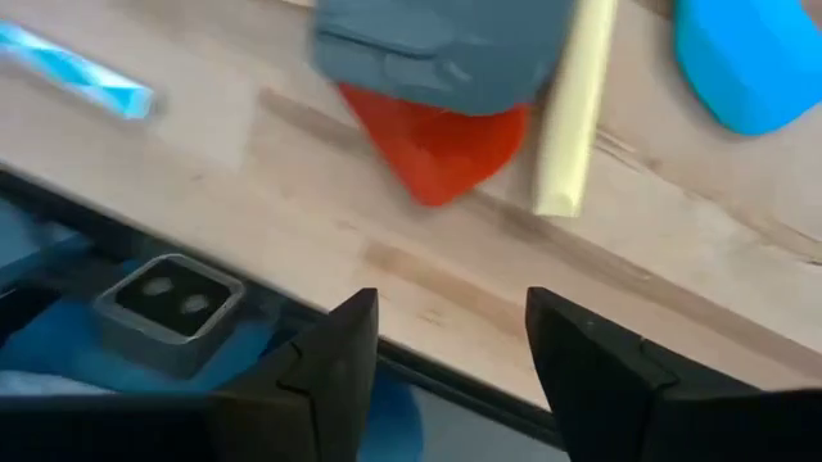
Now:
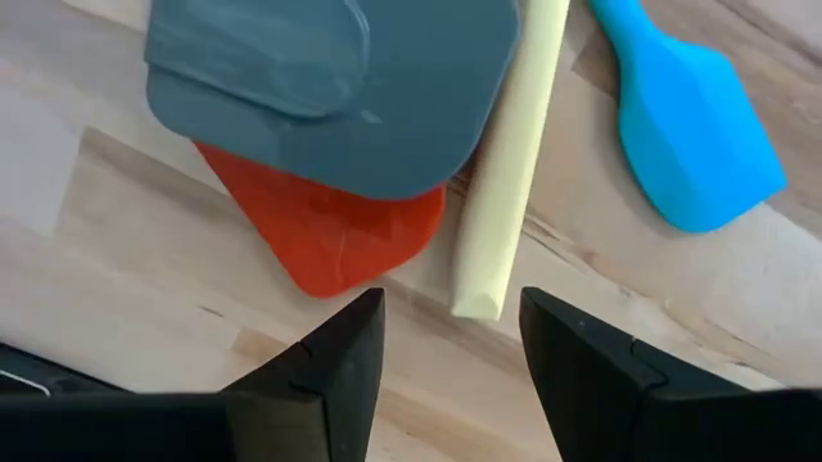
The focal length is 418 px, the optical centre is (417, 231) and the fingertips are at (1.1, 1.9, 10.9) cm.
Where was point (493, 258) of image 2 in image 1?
[568, 164]
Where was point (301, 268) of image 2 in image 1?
[415, 182]
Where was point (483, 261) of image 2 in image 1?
[560, 166]
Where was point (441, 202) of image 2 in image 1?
[521, 126]
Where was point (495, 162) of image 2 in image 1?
[566, 82]
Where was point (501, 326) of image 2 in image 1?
[578, 225]
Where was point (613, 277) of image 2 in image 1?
[678, 183]
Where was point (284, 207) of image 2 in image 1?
[402, 133]
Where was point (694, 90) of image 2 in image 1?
[746, 3]
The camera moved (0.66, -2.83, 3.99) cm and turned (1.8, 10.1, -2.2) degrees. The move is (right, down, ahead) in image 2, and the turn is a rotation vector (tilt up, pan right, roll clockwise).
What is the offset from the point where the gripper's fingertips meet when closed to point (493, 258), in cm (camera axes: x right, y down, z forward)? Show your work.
Match in image 1: (568, 164)
Lens distortion: small
With the camera's turn undone = (568, 164) rotated by (-1.8, -10.1, 2.2) degrees = (491, 184)
Shift in y = 184 - 258 = -74 px
Pixels from centre = 184 - 231 = -47 px
Depth = (focal length × move down - pixels from centre × move ahead) / shift = (418 × (-2.83) - (-47) × 3.99) / (-74) = (-1182.94 - (-187.53)) / (-74) = -995.41 / (-74) = 13.5 cm
Right of the camera = (x - centre x) × depth / focal length = (493 - 417) × 13.5 / 418 = 2.5 cm
Down from the camera = (y - centre y) × depth / focal length = (258 - 231) × 13.5 / 418 = 0.9 cm
Offset = (right, down, depth) - fingertips = (2.5, 0.9, 13.5) - (1.1, 1.9, 10.9) = (1.4, -1.0, 2.6) cm
If I closed now, would that point be between the fingertips? no
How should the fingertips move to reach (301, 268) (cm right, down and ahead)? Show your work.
Match in image 1: (415, 182)
Lens distortion: small
With the camera's turn undone = (415, 182) rotated by (-1.8, -10.1, 2.2) degrees = (342, 193)
Shift in y = 193 - 268 = -75 px
Pixels from centre = 193 - 231 = -38 px
Depth = (focal length × move down - pixels from centre × move ahead) / shift = (418 × (-2.83) - (-38) × 3.99) / (-75) = (-1182.94 - (-151.62)) / (-75) = -1031.32 / (-75) = 13.8 cm
Right of the camera = (x - centre x) × depth / focal length = (301 - 417) × 13.8 / 418 = -3.8 cm
Down from the camera = (y - centre y) × depth / focal length = (268 - 231) × 13.8 / 418 = 1.2 cm
Offset = (right, down, depth) - fingertips = (-3.8, 1.2, 13.8) - (1.1, 1.9, 10.9) = (-4.9, -0.7, 2.9) cm
If I closed now, would that point be between the fingertips? no
